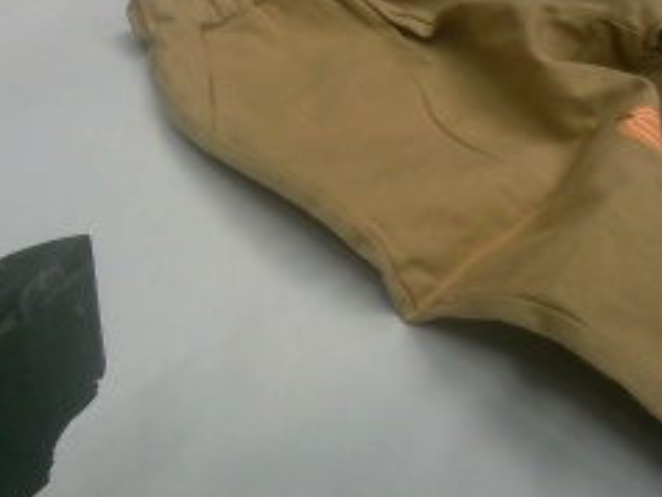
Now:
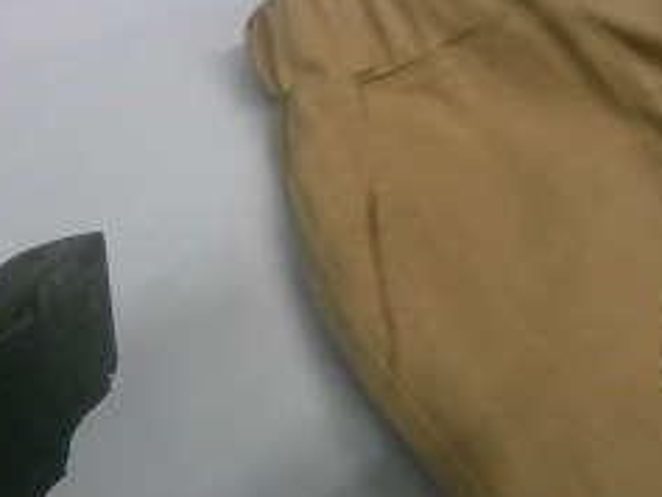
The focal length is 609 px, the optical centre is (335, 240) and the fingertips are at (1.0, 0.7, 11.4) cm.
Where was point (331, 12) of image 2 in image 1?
out of view
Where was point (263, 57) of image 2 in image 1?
[138, 21]
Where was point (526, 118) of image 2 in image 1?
[308, 33]
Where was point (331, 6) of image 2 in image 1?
out of view
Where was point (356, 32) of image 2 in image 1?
[196, 2]
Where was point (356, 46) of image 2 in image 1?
[197, 9]
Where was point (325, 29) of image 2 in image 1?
[176, 1]
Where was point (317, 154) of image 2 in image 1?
[173, 58]
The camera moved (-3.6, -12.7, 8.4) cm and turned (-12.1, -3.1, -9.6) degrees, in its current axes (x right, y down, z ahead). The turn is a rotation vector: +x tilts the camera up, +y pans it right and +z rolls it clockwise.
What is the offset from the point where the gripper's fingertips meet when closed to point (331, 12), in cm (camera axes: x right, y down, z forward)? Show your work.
Same point in image 1: out of view, so can't triangulate
Depth by eye ≈ 19.3 cm
Right of the camera = (x - centre x) × depth / focal length = (331 - 335) × 19.3 / 609 = -0.1 cm
Down from the camera = (y - centre y) × depth / focal length = (12 - 240) × 19.3 / 609 = -7.2 cm
From the fingertips = (right, down, depth) - fingertips = (-0.1, -7.2, 19.3) - (1.0, 0.7, 11.4) = (-1.1, -7.9, 7.9) cm
Would the fingertips close on that exact spot? no
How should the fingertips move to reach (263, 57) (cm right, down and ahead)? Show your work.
Same point in image 1: (138, 21)
Lens distortion: small
Corrected for the turn = (138, 21) rotated by (12.1, 3.1, 9.6) degrees = (208, -165)
Shift in y = -165 - 57 = -222 px
Pixels from centre = -165 - 240 = -405 px
Depth = (focal length × move down - pixels from centre × move ahead) / shift = (609 × (-12.7) - (-405) × 8.4) / (-222) = (-7734.3 - (-3402)) / (-222) = -4332.3 / (-222) = 19.5 cm
Right of the camera = (x - centre x) × depth / focal length = (263 - 335) × 19.5 / 609 = -2.3 cm
Down from the camera = (y - centre y) × depth / focal length = (57 - 240) × 19.5 / 609 = -5.9 cm
From the fingertips = (right, down, depth) - fingertips = (-2.3, -5.9, 19.5) - (1.0, 0.7, 11.4) = (-3.3, -6.6, 8.1) cm
Would the fingertips close on that exact spot? no
